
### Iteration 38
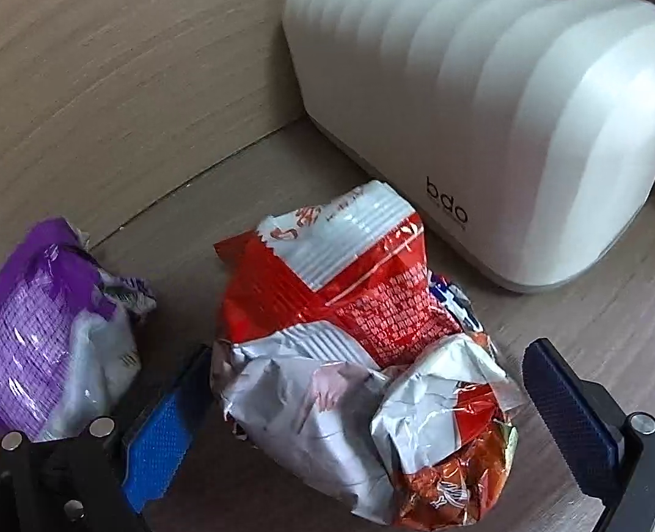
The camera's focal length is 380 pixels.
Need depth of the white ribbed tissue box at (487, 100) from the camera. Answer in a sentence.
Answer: The white ribbed tissue box at (487, 100) appears at a camera distance of 7.8 centimeters.

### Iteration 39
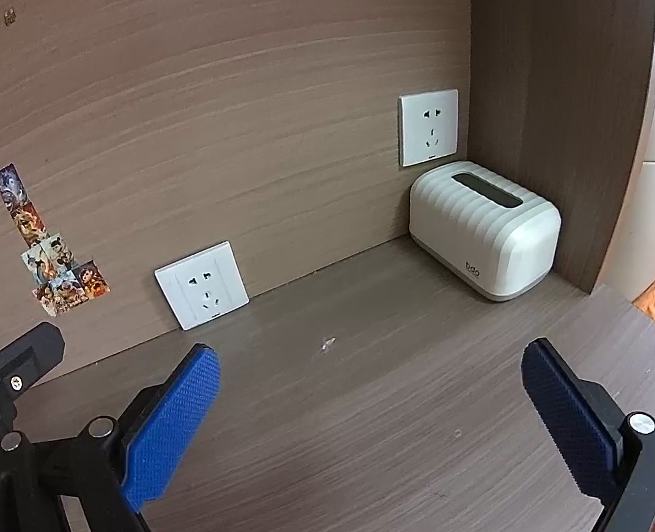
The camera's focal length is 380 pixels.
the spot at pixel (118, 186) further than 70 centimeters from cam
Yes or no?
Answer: No
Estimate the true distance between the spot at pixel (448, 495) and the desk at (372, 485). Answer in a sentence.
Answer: The distance separating the spot at pixel (448, 495) and the desk at (372, 485) is roughly 5.8 centimeters.
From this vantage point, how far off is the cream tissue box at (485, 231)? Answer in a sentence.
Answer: Looking through the camera, the cream tissue box at (485, 231) is about 33.9 centimeters away.
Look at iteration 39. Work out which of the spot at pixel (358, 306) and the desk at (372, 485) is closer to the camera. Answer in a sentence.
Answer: For the spot at pixel (358, 306) versus the desk at (372, 485), closer to the camera is the desk at (372, 485).
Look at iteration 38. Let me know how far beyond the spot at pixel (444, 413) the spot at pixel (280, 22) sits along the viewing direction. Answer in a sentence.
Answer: With the spot at pixel (444, 413) set to zero depth, the spot at pixel (280, 22) sits at 8.2 centimeters.
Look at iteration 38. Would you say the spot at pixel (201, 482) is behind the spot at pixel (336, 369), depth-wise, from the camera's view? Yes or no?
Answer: Yes
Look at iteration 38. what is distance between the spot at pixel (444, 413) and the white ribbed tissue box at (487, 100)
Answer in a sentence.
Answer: Measured in 3D, the distance from the spot at pixel (444, 413) to the white ribbed tissue box at (487, 100) is 7.8 centimeters.
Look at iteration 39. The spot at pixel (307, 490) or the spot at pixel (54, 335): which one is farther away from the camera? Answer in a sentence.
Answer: Seen from the camera, of the spot at pixel (307, 490) and the spot at pixel (54, 335) the further one is the spot at pixel (307, 490).
